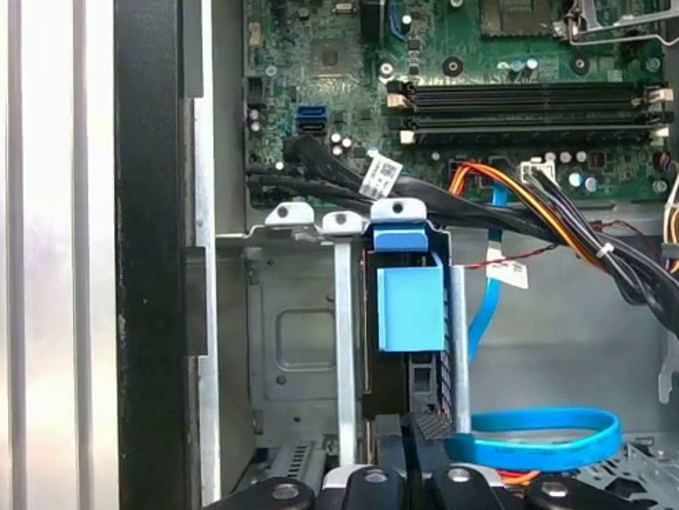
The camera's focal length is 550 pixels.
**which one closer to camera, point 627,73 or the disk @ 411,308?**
the disk @ 411,308

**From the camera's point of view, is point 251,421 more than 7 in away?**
yes

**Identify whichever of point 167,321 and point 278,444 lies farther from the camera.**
point 278,444

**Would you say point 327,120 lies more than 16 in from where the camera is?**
no

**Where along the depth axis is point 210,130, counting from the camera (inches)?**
6.5 in

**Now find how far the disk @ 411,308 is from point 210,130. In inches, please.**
3.2 in

